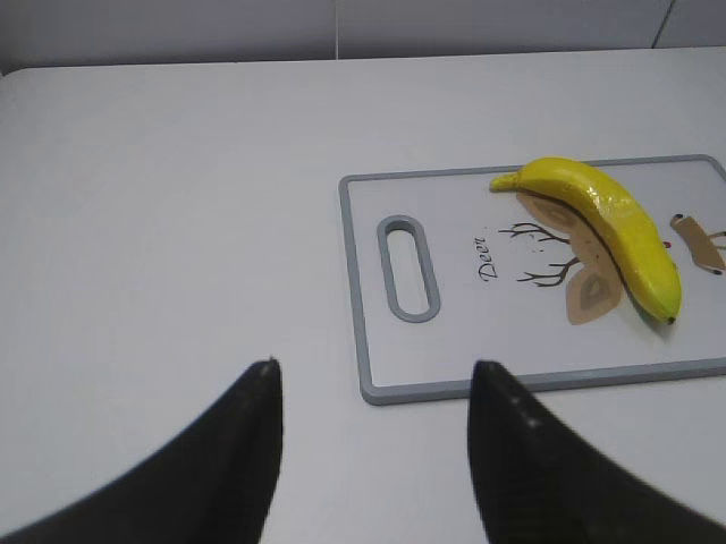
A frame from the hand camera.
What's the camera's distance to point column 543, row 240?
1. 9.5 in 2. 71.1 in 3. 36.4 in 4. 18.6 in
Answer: 4
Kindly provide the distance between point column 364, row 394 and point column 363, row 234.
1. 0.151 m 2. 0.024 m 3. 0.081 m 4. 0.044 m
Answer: 1
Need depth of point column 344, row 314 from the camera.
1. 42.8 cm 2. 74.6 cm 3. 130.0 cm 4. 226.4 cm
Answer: 1
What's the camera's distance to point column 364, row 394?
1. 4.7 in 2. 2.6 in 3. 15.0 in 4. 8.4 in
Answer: 3
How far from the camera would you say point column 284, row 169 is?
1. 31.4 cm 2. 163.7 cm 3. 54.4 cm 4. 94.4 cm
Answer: 3
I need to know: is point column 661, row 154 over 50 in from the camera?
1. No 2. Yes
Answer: 1
